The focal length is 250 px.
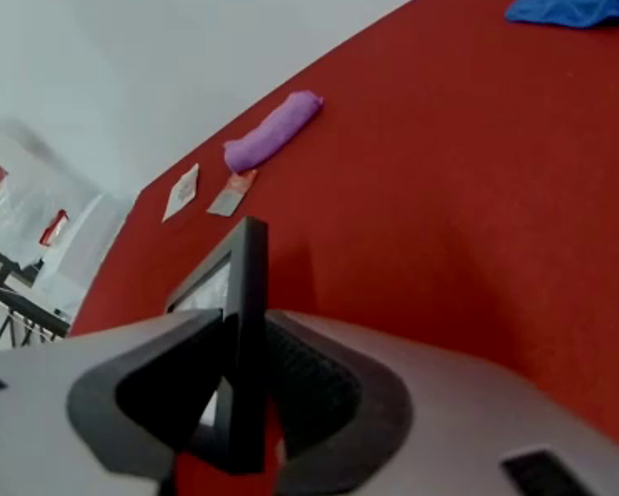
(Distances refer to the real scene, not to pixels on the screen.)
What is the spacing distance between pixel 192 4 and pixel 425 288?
53.7cm

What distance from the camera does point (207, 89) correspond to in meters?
0.416

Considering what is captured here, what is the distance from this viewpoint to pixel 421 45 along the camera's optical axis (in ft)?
0.823

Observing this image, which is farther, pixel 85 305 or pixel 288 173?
pixel 85 305

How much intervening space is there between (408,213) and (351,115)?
14.9 cm

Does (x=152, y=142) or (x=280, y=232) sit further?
(x=152, y=142)

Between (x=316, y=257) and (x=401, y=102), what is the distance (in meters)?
0.174

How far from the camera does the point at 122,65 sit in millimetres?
333

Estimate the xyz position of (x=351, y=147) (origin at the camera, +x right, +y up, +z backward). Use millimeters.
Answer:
(44, 94, -233)

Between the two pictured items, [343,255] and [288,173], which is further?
[288,173]

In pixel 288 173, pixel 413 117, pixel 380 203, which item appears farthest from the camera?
pixel 288 173

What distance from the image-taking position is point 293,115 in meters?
0.283

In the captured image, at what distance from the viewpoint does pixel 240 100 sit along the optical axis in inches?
17.65

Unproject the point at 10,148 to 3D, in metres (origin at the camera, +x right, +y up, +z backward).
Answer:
(-0.706, 0.199, -0.299)

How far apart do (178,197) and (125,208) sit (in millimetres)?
353

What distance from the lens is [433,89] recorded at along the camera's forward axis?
8.26 inches

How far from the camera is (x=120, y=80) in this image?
0.356 metres

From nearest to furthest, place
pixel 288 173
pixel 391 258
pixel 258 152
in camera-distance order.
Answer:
pixel 391 258
pixel 288 173
pixel 258 152

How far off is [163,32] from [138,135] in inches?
10.28

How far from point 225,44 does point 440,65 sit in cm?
37.6

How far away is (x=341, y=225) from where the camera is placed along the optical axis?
195mm

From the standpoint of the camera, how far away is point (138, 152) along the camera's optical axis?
0.503m

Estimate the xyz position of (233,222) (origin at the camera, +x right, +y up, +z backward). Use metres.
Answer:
(-0.083, 0.027, -0.271)
